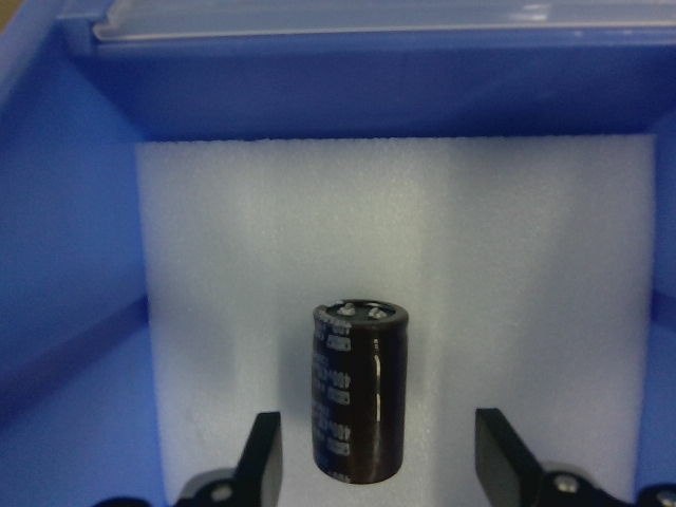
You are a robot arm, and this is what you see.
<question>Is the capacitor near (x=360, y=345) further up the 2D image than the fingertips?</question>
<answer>Yes</answer>
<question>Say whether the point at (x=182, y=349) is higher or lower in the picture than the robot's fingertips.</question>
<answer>Higher</answer>
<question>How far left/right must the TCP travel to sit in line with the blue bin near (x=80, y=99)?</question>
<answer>Left 9.0cm</answer>
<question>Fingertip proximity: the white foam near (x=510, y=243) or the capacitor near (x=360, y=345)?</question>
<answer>The capacitor</answer>
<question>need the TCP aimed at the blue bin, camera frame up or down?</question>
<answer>Up</answer>
